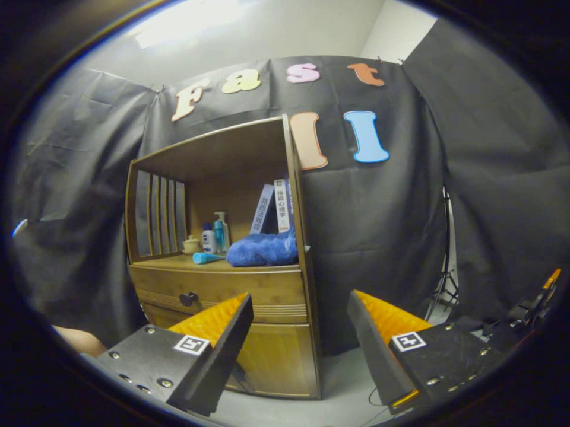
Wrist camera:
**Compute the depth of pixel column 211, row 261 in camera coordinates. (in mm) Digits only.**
515

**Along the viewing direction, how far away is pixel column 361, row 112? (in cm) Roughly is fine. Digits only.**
76

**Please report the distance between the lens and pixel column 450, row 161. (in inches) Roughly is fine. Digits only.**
25

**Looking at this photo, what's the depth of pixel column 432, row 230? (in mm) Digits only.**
699

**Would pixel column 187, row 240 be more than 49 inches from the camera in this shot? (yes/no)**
no

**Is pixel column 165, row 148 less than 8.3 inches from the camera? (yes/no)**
no

